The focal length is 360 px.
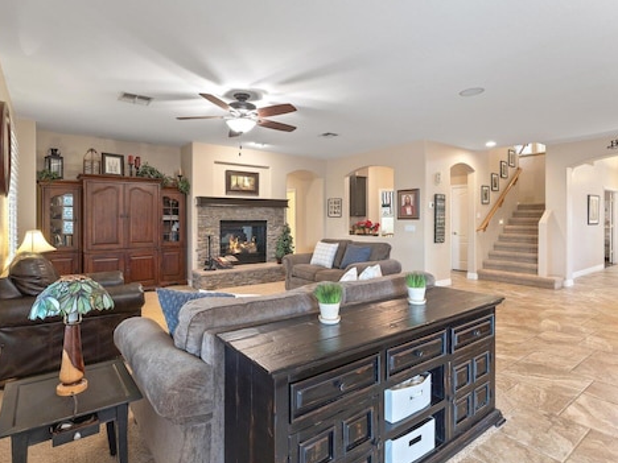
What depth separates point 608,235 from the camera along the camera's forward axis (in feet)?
31.9

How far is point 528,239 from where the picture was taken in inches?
322

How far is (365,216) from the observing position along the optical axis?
10.0 m

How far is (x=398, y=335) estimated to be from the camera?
169 centimetres

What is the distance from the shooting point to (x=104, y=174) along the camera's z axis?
18.5 feet

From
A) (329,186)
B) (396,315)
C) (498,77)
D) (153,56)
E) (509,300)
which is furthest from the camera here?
(329,186)

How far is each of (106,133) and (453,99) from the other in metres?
5.25

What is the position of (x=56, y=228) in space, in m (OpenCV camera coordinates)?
(-4.03, -0.04, 5.41)

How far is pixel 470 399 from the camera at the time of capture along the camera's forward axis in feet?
7.28

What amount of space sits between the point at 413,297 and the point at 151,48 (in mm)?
2785

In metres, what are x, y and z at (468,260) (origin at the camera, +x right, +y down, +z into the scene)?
(3.58, 0.65, 8.40)

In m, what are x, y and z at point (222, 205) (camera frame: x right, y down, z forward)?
(-1.67, -0.51, 6.71)

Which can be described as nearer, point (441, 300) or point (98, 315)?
point (441, 300)

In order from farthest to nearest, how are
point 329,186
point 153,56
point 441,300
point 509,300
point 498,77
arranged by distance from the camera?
point 329,186, point 509,300, point 498,77, point 153,56, point 441,300

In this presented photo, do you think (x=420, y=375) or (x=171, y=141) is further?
(x=171, y=141)

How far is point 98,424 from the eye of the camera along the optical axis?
1465 millimetres

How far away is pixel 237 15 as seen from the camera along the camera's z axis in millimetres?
2400

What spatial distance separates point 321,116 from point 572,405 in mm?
3940

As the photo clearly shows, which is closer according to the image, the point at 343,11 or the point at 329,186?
the point at 343,11

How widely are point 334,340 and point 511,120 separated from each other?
16.4 feet

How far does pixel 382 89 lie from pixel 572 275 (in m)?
5.88

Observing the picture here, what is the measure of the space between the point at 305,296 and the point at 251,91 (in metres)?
2.65

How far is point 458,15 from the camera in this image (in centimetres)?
250
